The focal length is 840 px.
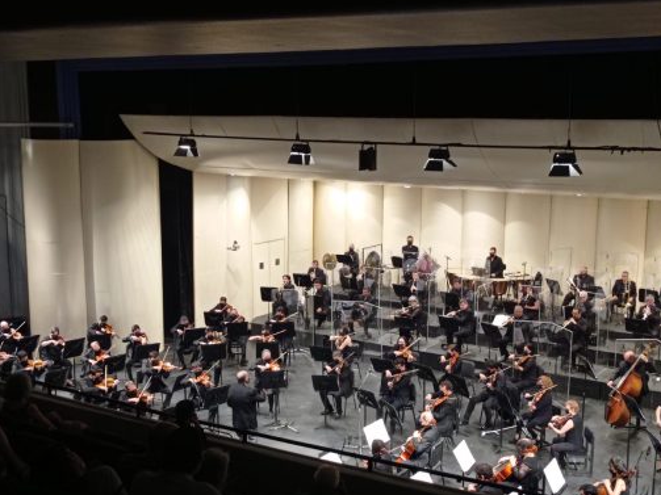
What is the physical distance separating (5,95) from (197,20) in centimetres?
1248

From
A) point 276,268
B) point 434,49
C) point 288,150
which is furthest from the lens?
point 276,268

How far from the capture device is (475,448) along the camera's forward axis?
11180mm

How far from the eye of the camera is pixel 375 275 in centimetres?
1783

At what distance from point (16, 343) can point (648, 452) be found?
927 centimetres

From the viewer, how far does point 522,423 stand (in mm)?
10753

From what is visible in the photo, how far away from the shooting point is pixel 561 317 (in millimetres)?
15618

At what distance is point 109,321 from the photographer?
1605cm

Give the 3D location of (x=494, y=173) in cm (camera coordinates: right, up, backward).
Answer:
(261, 117, -1329)

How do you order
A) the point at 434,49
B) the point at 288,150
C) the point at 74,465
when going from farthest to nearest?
the point at 288,150 > the point at 434,49 > the point at 74,465

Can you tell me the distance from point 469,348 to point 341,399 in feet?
11.9

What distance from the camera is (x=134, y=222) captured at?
16.0m

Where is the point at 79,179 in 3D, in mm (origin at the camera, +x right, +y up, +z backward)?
(-4674, 1272, -15646)

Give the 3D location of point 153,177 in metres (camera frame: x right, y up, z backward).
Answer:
(-3.44, 1.35, -16.28)

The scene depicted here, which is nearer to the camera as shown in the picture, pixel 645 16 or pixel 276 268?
pixel 645 16

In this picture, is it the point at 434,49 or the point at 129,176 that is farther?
the point at 129,176

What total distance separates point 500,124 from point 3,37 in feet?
22.2

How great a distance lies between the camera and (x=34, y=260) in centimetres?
1549

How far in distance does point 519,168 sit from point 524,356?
2.85 metres

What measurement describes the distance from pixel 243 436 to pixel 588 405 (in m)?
8.12

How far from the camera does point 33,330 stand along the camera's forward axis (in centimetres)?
1560

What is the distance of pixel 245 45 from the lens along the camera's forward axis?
622 centimetres

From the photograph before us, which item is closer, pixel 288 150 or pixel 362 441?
pixel 362 441
